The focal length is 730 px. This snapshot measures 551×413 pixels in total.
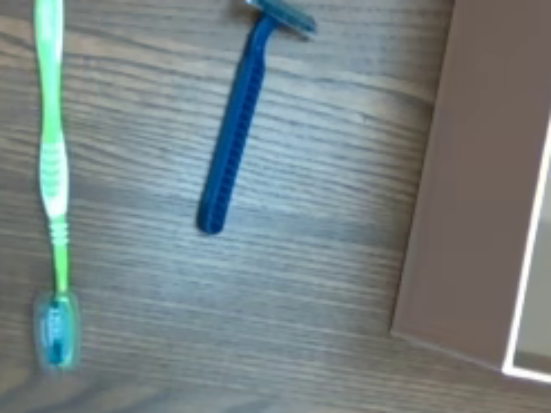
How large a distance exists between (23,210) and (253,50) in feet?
0.432

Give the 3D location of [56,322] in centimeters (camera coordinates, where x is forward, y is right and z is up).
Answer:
(30.8, -9.6, -5.1)

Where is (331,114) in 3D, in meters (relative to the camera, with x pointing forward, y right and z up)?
(0.364, 0.026, 0.044)

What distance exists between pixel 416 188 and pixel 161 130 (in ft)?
0.421

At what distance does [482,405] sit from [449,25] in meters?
0.190

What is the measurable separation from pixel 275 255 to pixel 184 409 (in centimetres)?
8.6

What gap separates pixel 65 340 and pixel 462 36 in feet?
0.762

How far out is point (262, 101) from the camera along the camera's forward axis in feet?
1.167

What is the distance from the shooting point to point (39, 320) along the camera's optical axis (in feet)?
1.064

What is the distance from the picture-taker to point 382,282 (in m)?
0.366

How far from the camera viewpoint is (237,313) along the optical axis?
348mm

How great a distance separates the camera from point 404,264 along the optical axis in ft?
1.206

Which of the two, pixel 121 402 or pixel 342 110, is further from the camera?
pixel 342 110

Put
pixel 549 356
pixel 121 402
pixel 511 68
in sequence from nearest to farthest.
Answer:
pixel 511 68, pixel 121 402, pixel 549 356

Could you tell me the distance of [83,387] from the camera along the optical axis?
1.080 feet

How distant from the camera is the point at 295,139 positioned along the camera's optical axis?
1.177ft

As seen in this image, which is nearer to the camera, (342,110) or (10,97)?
(10,97)

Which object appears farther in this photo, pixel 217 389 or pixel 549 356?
pixel 549 356

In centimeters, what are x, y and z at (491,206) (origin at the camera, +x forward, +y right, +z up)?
(30.0, 8.4, -0.1)

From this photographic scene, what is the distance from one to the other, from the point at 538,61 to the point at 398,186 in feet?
0.323

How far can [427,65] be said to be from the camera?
0.376m

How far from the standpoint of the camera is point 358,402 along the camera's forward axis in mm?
360

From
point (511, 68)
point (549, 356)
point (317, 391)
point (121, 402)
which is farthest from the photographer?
point (549, 356)
